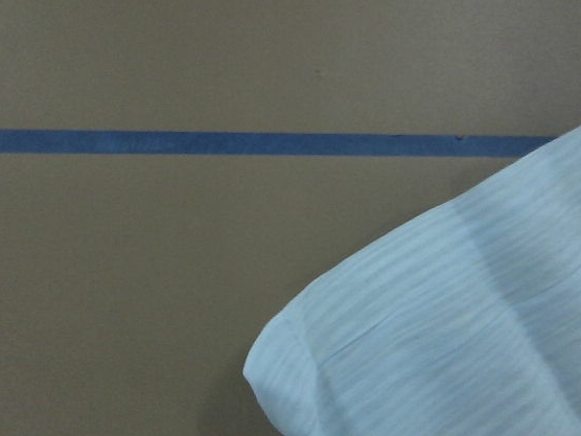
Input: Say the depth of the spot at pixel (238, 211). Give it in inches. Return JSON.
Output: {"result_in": 7.5}
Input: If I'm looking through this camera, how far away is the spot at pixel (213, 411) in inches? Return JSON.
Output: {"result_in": 6.7}
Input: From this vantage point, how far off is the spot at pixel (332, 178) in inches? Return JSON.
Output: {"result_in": 7.8}
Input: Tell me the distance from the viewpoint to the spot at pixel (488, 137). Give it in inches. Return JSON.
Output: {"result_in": 8.4}
